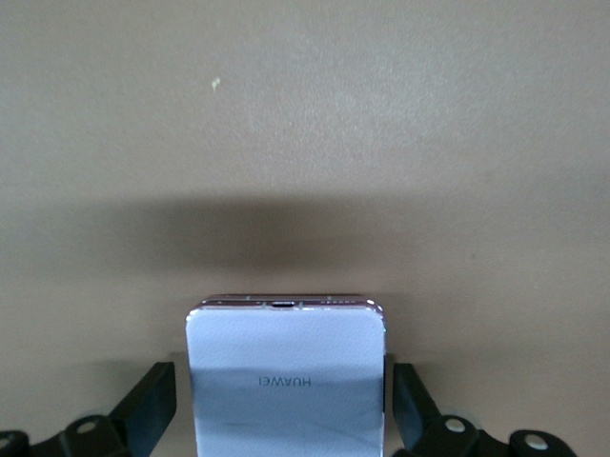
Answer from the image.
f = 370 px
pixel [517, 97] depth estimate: 13.2 cm.
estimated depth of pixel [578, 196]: 13.9 cm.
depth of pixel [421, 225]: 14.0 cm.
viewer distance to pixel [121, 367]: 15.0 cm.
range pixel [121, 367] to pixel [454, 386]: 13.7 cm.
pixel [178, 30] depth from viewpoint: 12.8 cm.
